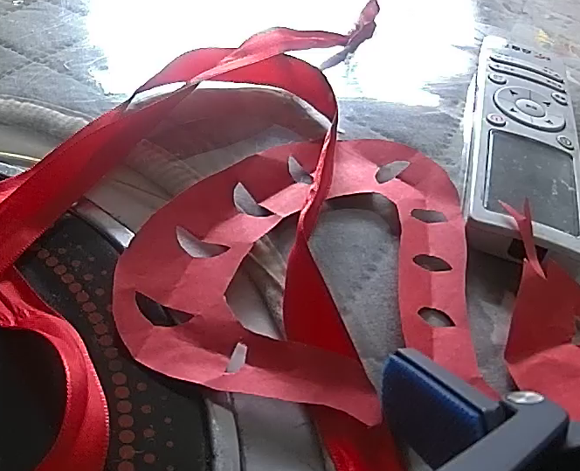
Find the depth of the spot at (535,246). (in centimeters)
roughly 20.6 centimeters
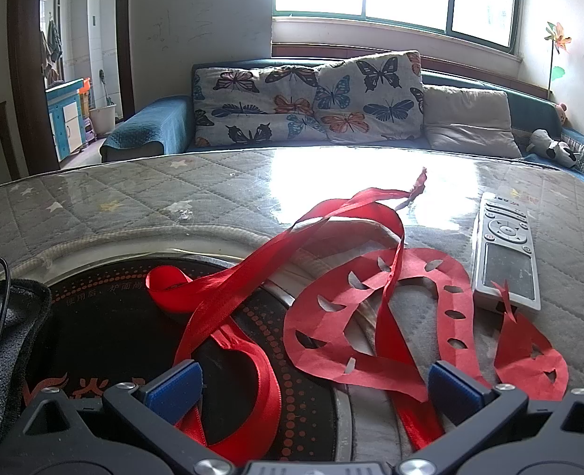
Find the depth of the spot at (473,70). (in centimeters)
roughly 142.8 centimeters
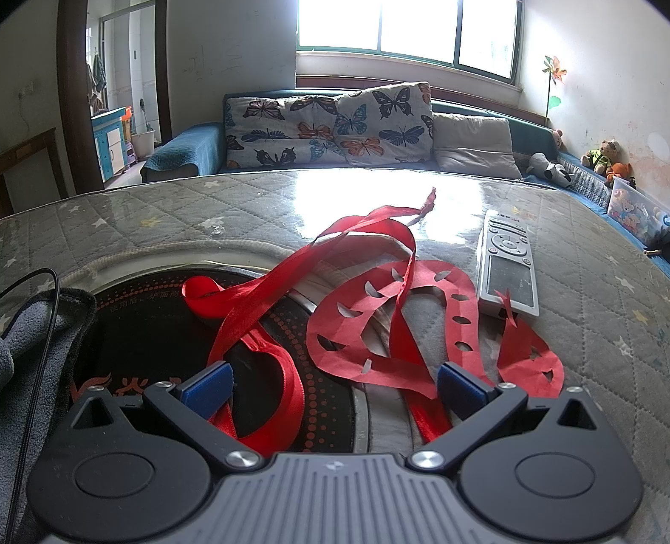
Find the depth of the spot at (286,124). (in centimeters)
roughly 100.3 centimeters
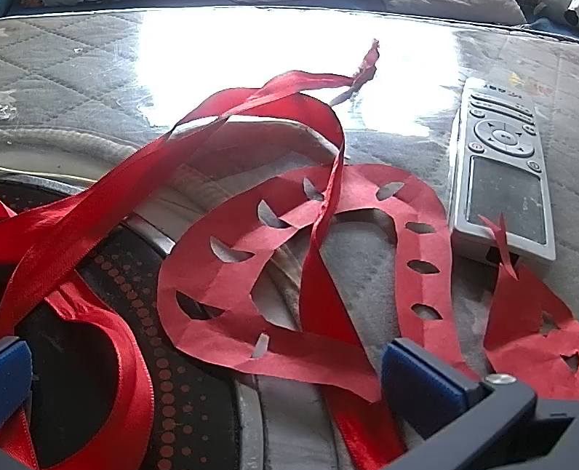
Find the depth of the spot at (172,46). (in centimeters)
roughly 33.9 centimeters
